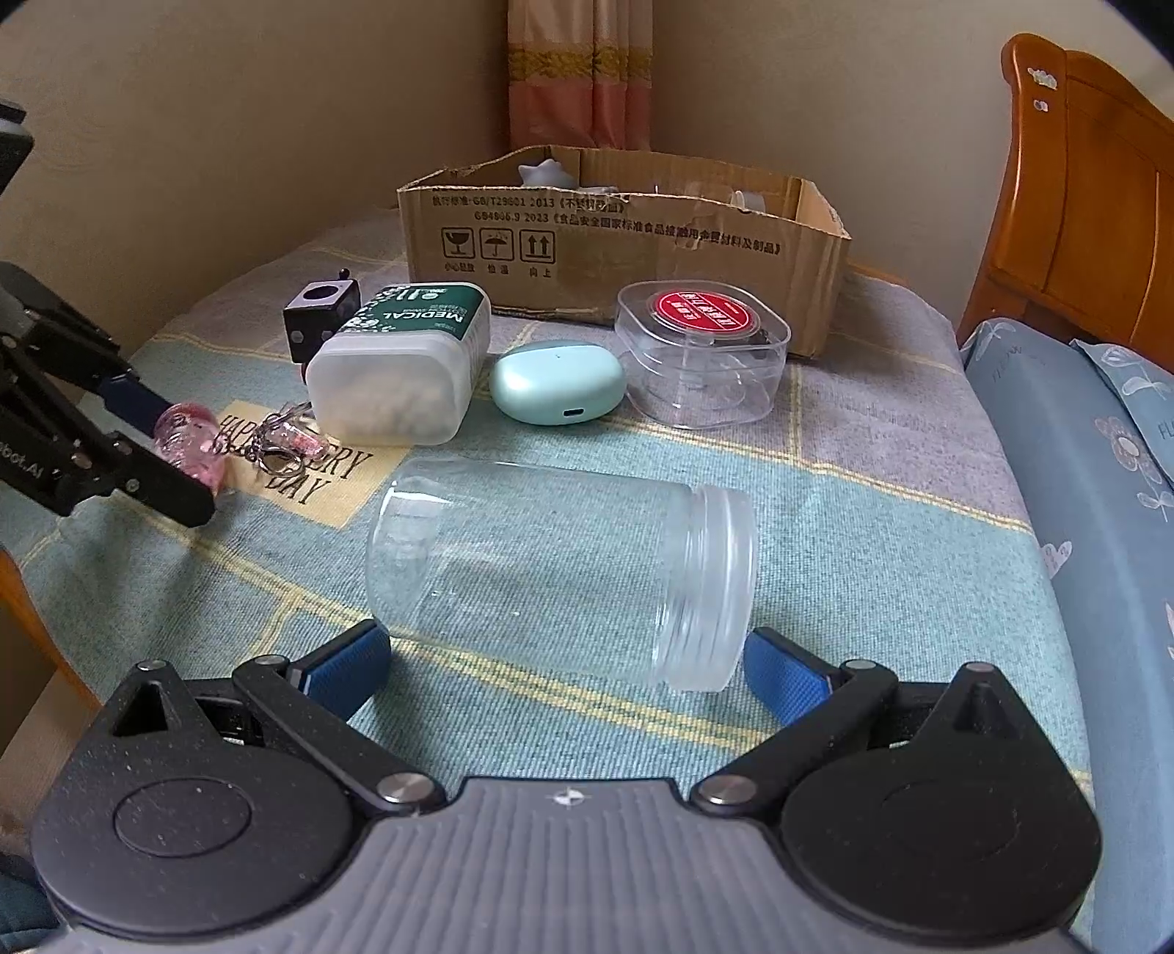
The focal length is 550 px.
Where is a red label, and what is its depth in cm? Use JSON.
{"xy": [704, 313], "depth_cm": 22.7}
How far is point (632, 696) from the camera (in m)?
0.142
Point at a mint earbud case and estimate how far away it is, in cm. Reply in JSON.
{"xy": [556, 382], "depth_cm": 21.6}
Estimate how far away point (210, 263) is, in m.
0.396
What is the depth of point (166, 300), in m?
0.364
